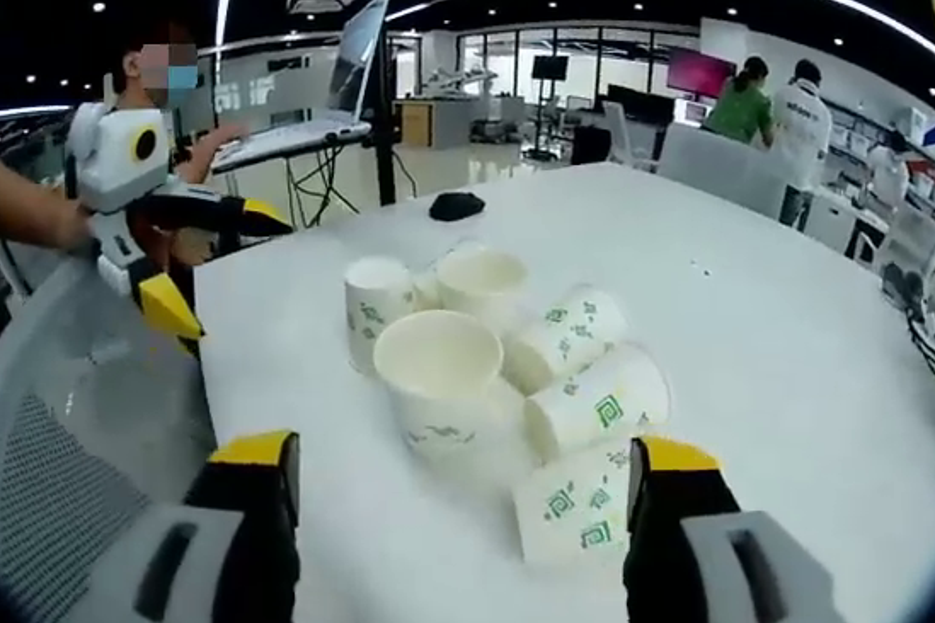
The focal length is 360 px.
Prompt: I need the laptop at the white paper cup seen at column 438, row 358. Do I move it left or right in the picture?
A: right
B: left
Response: A

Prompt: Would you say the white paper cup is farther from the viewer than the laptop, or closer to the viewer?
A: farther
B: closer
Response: B

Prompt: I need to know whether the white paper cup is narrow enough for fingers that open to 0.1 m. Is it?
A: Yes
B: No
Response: A

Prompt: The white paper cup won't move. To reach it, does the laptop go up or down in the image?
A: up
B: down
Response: B

